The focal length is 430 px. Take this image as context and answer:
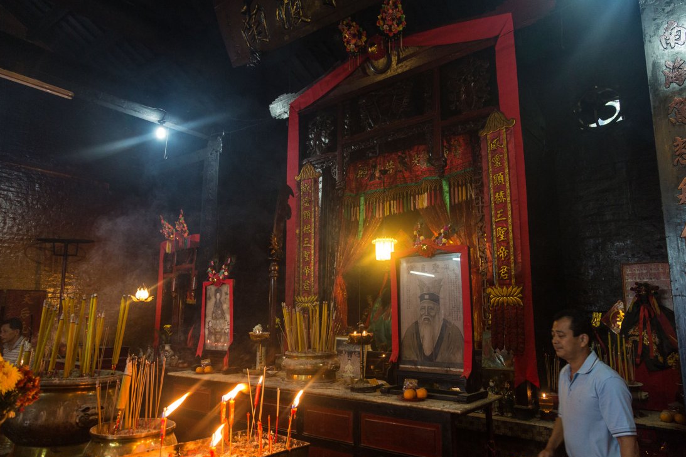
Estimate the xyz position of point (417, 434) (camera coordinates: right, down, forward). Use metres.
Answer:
(0.52, 1.46, 3.05)

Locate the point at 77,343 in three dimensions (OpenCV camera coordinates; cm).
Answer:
(-147, 64, 241)

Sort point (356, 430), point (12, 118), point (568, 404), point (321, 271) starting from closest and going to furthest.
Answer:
point (568, 404), point (356, 430), point (321, 271), point (12, 118)

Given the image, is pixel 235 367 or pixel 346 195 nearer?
pixel 235 367

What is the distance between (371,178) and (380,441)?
11.8 feet

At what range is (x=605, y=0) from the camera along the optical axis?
4.98m

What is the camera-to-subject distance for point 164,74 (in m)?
7.20

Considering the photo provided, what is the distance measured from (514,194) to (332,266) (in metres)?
2.69

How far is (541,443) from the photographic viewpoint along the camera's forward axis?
12.6ft

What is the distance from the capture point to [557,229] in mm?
5451

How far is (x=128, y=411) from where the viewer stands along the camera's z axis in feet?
6.97

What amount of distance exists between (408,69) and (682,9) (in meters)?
2.96

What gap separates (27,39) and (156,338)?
6.04 m

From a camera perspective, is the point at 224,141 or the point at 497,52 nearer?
the point at 497,52

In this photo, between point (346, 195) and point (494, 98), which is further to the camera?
point (346, 195)

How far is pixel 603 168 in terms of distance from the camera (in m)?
5.30

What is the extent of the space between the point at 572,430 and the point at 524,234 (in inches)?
97.7

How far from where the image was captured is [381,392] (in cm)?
358

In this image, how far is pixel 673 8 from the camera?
334 centimetres

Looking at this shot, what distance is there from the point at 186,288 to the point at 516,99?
291 inches

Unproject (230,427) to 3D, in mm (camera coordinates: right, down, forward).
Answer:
(-587, 1035, 2249)

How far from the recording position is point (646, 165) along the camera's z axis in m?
5.01

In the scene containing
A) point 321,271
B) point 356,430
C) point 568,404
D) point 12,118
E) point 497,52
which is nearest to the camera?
point 568,404
